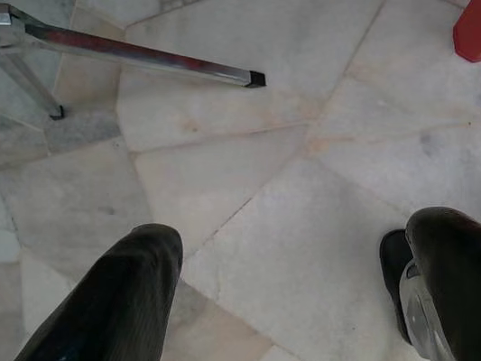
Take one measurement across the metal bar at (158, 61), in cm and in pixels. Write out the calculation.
Real span: about 34.9 cm
Edge pixels: (25, 32), (263, 85)
Apparent span = sqrt((263 - 25)^2 + (85 - 32)^2) = 244 px
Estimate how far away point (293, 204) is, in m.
0.64
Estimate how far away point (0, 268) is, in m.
0.77
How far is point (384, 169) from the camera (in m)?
0.62
